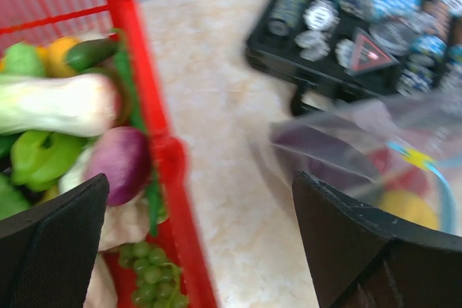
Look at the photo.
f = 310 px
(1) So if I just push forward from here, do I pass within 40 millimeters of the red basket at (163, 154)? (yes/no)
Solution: yes
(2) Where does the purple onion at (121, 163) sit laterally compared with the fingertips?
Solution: To be in line with the purple onion at (121, 163), the fingertips should slide 69 millimeters to the left.
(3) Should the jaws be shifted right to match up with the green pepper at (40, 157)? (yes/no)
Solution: no
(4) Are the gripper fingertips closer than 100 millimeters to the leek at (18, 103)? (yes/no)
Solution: no
